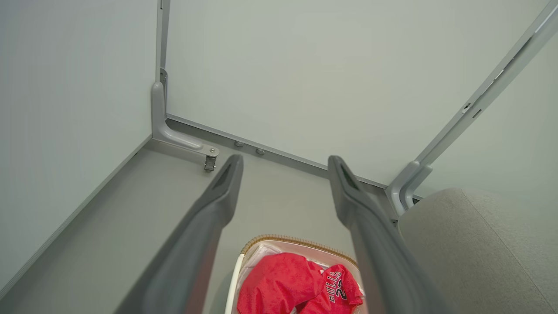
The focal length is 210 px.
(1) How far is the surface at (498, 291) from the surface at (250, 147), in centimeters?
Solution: Around 80.9 cm.
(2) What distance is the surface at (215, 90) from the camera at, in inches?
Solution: The surface at (215, 90) sits about 27.1 in away.
